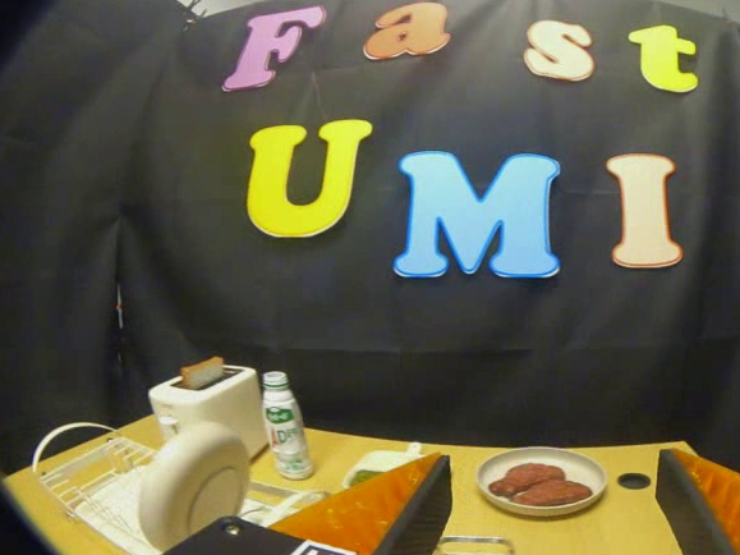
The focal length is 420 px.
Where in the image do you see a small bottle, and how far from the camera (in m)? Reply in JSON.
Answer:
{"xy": [285, 426], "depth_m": 0.609}

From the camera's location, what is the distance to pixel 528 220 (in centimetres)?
83.0

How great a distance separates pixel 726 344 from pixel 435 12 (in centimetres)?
124.9

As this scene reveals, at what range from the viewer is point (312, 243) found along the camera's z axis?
3.116 feet

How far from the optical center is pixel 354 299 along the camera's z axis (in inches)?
35.89

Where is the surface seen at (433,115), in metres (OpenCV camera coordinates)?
(0.117, -0.426, 0.905)

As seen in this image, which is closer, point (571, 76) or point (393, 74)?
point (571, 76)

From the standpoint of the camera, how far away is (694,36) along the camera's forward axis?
741mm

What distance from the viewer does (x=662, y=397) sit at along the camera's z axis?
70.6 cm

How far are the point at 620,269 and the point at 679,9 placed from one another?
38.78 inches

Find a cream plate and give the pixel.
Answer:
(193, 485)

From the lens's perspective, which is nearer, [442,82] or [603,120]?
[603,120]

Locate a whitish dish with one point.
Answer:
(380, 467)

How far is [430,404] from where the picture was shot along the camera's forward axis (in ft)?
2.802

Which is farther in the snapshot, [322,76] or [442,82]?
[322,76]

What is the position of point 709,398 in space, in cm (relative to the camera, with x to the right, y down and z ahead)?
(72.5, 32.1, 66.3)

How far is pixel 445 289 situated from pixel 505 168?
0.329 m

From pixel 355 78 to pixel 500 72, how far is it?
0.364 m

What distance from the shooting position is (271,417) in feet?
1.996

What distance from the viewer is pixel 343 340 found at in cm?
91.3

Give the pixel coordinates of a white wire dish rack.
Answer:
(90, 477)

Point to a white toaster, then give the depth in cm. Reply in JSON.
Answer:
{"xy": [210, 403], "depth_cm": 58.9}
